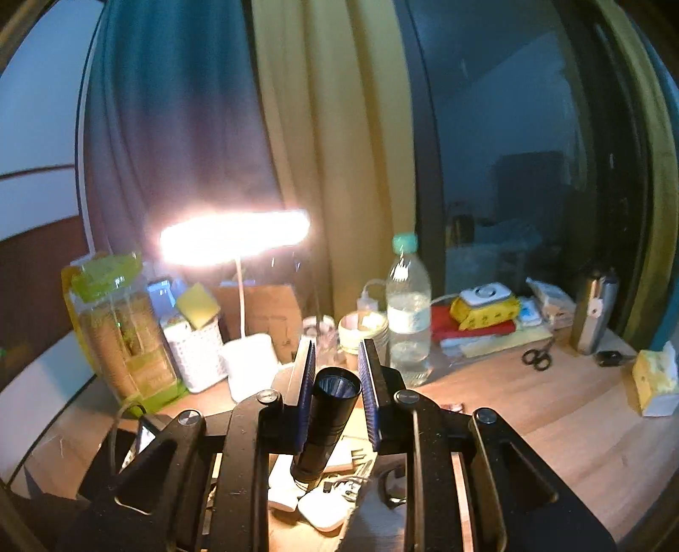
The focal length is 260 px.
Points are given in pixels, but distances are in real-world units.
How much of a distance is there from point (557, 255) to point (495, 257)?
26.3 cm

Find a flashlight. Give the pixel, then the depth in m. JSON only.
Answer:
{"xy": [329, 418], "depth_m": 0.101}

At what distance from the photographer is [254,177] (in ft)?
1.435

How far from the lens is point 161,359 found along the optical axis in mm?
350

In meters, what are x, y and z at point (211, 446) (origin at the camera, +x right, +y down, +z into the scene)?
(-0.037, 0.050, 0.059)

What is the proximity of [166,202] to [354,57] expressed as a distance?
507mm

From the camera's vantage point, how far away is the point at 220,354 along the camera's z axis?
42.5 centimetres

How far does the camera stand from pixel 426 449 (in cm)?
5.2

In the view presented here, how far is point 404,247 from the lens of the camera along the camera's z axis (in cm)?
32.1

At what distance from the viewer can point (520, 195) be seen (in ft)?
1.839

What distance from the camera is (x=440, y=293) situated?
0.623m

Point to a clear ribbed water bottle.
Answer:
(408, 314)

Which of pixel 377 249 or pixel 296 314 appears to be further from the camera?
pixel 377 249

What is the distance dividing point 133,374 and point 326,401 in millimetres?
399

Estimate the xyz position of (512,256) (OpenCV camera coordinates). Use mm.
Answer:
(487, -57, 604)

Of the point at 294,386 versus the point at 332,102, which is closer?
the point at 294,386

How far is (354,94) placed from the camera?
40.2 cm

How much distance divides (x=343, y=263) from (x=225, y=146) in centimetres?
34.1

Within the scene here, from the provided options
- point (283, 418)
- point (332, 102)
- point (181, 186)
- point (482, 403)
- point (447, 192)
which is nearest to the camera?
point (283, 418)
